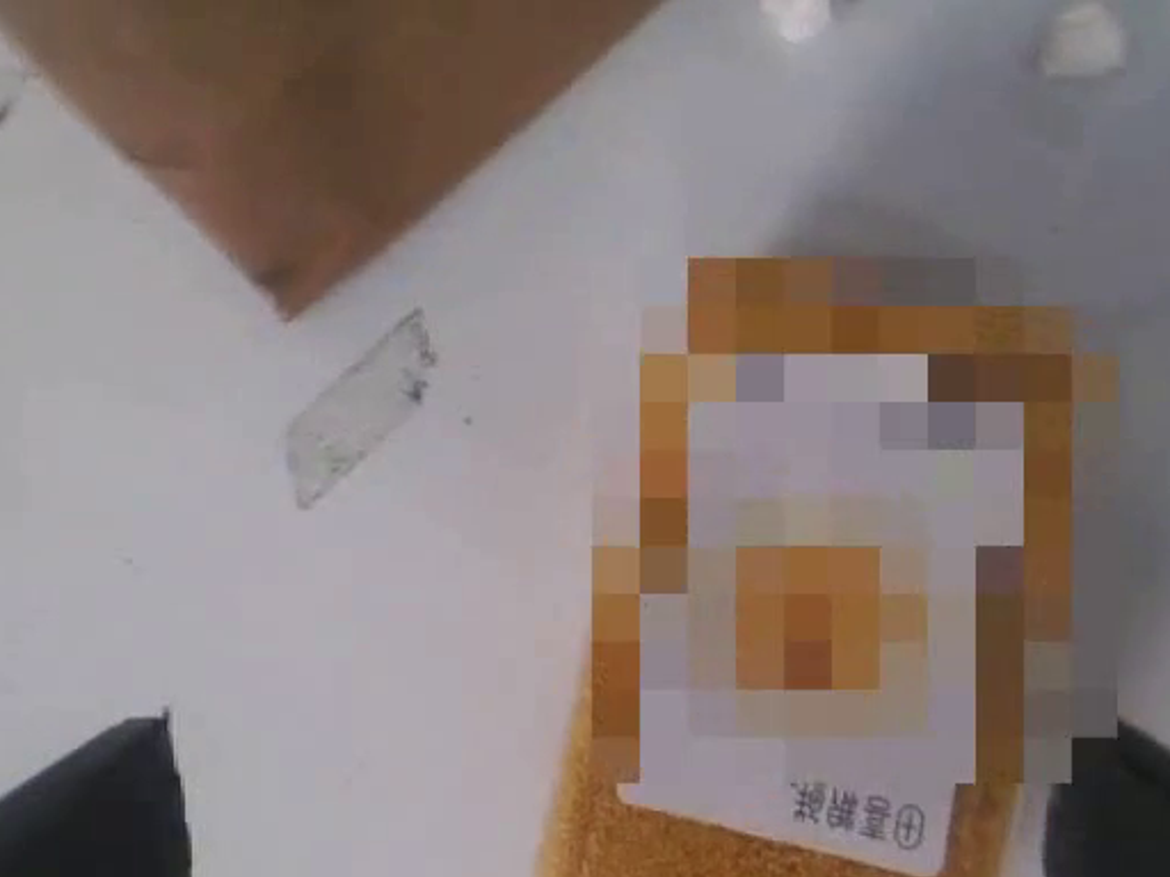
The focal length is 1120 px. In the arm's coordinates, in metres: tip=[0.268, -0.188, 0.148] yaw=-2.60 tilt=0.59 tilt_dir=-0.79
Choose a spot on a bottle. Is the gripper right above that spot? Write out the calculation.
Bottle: pixel (814, 688)
Where the gripper would land: (684, 774)
Error right in the image ≈ 0.023 m
Error up in the image ≈ 0.015 m
Image right, in the arm's axes = (cos(yaw), sin(yaw)) = (cos(-2.60), sin(-2.60)) = (-0.857, -0.516)
Image up, in the arm's axes = (-sin(yaw), cos(yaw)) = (0.516, -0.857)
Move = error right × image right + error up × image up = 0.023 × (-0.857, -0.516) + 0.015 × (0.516, -0.857) = (-0.012, -0.025) m
Goal = tip + move = (0.268, -0.188) + (-0.012, -0.025) = (0.256, -0.213) m
Distance to move = √((-0.012)² + (-0.025)²) = 0.028 m
Lined up (within 0.02 m)? 0.028 ≥ 0.02, so no
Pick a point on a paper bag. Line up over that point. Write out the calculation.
Paper bag: pixel (314, 117)
Where the gripper would land: (684, 774)
Error right in the image ≈ -0.077 m
Error up in the image ≈ 0.135 m
Image right, in the arm's axes = (cos(yaw), sin(yaw)) = (cos(-2.60), sin(-2.60)) = (-0.857, -0.516)
Image up, in the arm's axes = (-sin(yaw), cos(yaw)) = (0.516, -0.857)
Move = error right × image right + error up × image up = -0.077 × (-0.857, -0.516) + 0.135 × (0.516, -0.857) = (0.136, -0.076) m
Goal = tip + move = (0.268, -0.188) + (0.136, -0.076) = (0.404, -0.264) m
Distance to move = √(0.136² + (-0.076)²) = 0.156 m
Lined up before moving (within 0.02 m)? 0.156 ≥ 0.02, so no
